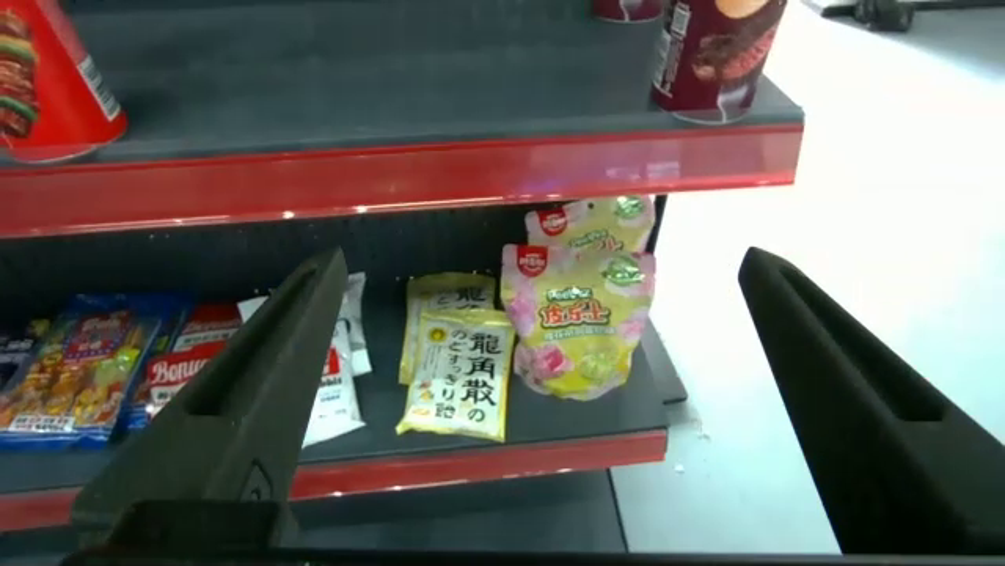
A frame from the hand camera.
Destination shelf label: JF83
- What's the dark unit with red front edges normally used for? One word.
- Display
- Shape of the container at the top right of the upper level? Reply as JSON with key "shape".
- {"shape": "cylinder"}
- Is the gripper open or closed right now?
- The gripper is open.
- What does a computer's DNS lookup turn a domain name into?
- An IP address
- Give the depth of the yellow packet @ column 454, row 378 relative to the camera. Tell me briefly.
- 68.2 centimeters or so.
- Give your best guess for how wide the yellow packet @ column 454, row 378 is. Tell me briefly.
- My estimate is 12.5 centimeters.
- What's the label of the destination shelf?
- It's JF83
